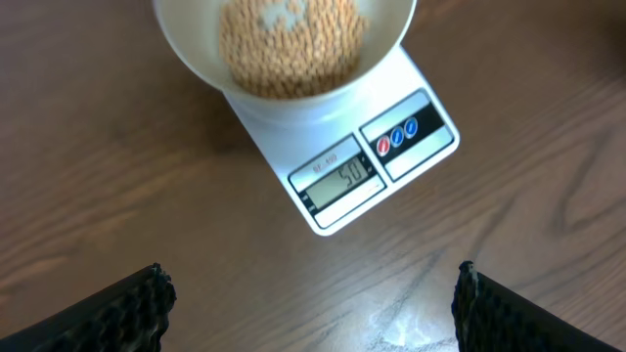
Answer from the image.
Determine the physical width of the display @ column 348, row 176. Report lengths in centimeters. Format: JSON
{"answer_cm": 2.1}
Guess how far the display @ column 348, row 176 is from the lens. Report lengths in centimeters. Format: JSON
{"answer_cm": 26.9}
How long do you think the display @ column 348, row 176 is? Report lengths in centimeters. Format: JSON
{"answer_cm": 5.1}
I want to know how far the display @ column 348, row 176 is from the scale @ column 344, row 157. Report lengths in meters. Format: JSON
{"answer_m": 0.016}
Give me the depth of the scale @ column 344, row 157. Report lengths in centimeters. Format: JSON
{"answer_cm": 26.8}
